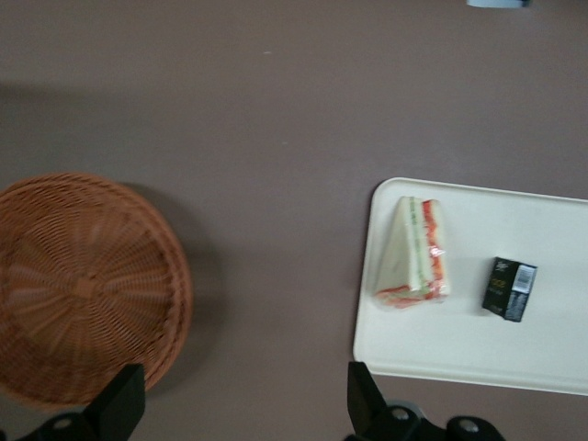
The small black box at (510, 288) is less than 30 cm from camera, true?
no
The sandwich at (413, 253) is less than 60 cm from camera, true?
yes
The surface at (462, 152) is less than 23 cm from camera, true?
no
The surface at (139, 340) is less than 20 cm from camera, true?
no
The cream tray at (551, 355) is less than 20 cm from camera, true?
no
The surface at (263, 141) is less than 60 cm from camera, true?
yes
